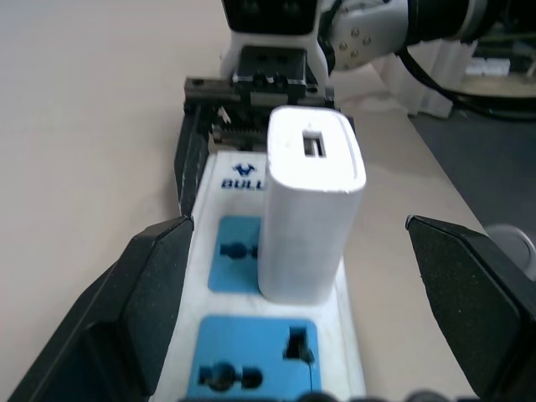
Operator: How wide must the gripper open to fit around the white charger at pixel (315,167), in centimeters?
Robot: Just about 2.4 cm.
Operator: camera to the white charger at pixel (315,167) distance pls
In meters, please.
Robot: That's 0.086 m.
